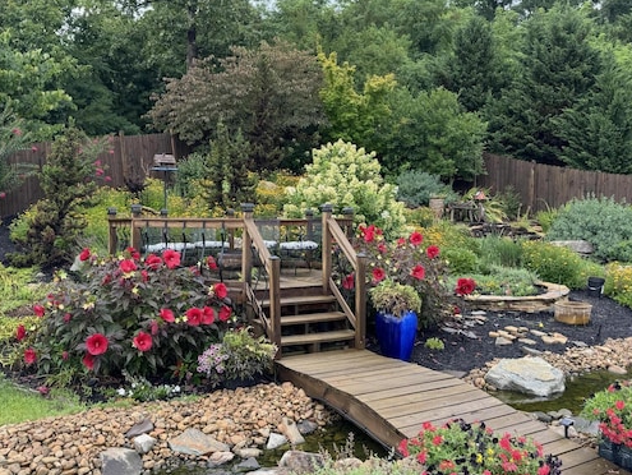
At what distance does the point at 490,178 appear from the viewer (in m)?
16.0

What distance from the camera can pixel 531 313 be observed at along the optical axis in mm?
7664

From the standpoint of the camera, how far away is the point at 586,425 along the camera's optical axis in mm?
4693

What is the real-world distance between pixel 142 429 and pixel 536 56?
1527 centimetres

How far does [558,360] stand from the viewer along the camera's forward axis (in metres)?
6.29

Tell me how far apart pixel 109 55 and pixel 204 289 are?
15.9 meters

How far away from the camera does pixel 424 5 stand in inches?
898

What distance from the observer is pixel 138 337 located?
492cm

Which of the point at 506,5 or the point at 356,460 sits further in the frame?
the point at 506,5

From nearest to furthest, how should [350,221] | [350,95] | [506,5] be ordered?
[350,221]
[350,95]
[506,5]

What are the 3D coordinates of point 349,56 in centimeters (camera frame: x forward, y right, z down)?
(1802, 95, -521)

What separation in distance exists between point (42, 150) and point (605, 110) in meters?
12.8

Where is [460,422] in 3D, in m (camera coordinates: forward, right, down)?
(3.23, 0.74, 0.95)

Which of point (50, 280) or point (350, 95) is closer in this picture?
point (50, 280)

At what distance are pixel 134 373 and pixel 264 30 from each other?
1597cm

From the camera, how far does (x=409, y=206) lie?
533 inches

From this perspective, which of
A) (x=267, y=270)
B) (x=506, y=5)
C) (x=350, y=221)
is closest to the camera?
(x=267, y=270)

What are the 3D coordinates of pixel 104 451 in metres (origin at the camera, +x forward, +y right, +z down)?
(4.09, -1.40, 1.41)

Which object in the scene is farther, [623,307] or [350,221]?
[623,307]

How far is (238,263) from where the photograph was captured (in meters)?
6.37

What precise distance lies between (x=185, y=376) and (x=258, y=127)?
8.89 metres

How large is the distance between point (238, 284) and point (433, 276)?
199cm

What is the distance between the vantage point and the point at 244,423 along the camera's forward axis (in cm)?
459
